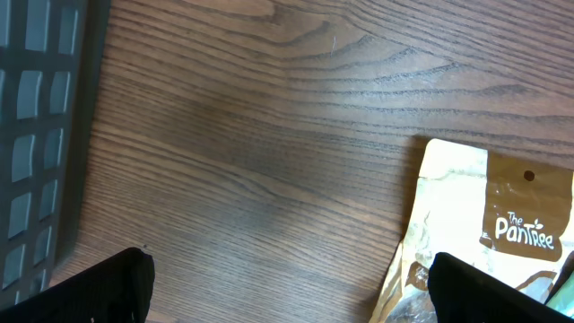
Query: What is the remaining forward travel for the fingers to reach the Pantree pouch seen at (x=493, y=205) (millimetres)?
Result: Still 91mm.
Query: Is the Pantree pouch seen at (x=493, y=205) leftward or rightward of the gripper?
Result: right
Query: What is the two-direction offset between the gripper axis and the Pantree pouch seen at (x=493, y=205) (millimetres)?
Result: It's 139mm to the right and 40mm down in the gripper's frame.
